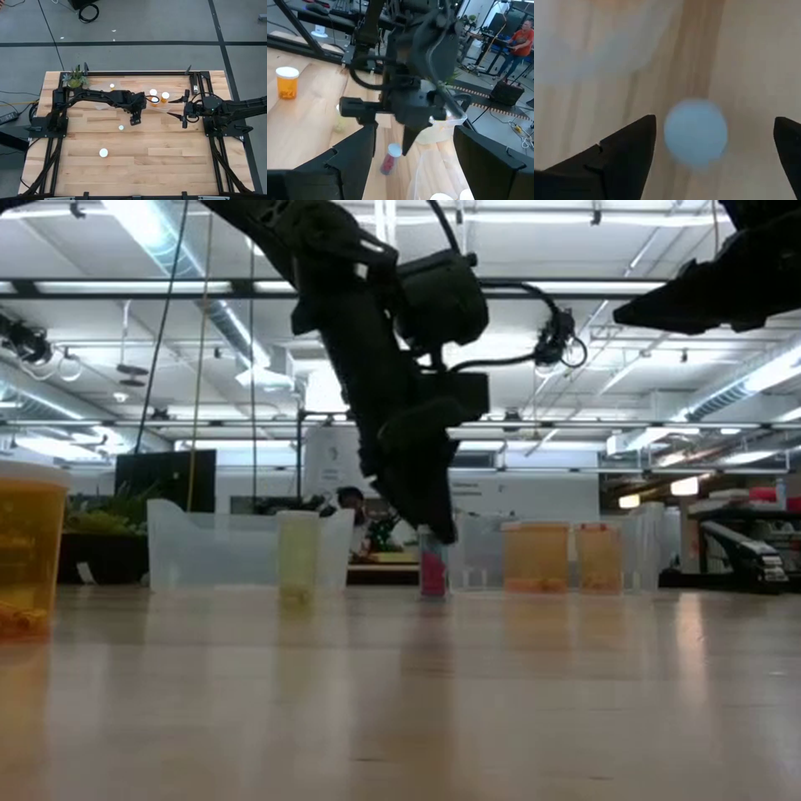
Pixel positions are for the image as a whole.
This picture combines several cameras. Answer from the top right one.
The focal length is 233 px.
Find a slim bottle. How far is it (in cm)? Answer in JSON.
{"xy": [696, 133], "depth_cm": 10.1}
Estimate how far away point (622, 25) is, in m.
0.17
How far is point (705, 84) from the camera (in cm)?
16.3
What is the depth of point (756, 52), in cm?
16.4
